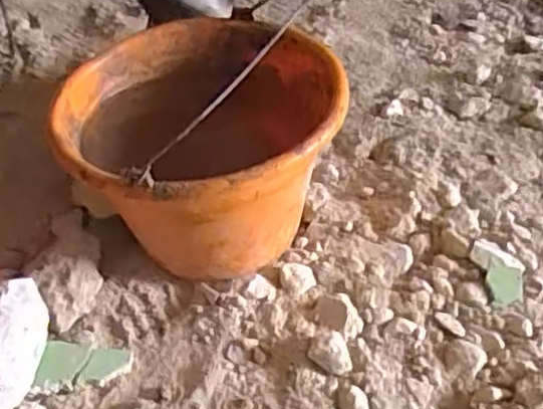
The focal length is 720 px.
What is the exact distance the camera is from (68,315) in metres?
0.66

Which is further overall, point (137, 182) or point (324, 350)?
point (324, 350)

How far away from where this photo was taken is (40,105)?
96.6 centimetres

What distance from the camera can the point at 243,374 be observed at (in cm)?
60.8

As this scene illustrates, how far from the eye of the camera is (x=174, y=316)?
0.66 metres

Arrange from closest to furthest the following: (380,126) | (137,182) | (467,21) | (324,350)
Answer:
1. (137,182)
2. (324,350)
3. (380,126)
4. (467,21)

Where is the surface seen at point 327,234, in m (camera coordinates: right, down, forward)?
(0.057, 0.031, 0.727)

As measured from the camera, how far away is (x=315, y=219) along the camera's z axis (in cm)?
74.2

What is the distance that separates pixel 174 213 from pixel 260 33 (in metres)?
0.23

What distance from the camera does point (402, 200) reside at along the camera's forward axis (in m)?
0.75

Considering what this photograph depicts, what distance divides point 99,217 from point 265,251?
204mm

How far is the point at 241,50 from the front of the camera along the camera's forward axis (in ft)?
2.38

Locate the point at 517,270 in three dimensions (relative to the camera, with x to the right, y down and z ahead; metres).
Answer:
(0.234, 0.063, 0.679)

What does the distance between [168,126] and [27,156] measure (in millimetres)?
190

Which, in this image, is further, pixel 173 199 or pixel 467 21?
pixel 467 21

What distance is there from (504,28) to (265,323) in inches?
26.45

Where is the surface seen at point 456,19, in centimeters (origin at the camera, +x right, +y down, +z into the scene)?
(28.5, -28.5, 110.2)

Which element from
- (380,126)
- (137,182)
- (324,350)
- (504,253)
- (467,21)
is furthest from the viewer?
(467,21)

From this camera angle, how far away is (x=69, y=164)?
577 mm

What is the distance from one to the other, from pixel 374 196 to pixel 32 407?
1.307ft

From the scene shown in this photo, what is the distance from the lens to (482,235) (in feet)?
2.36

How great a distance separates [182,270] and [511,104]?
0.49 meters

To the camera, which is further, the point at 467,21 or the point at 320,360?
the point at 467,21
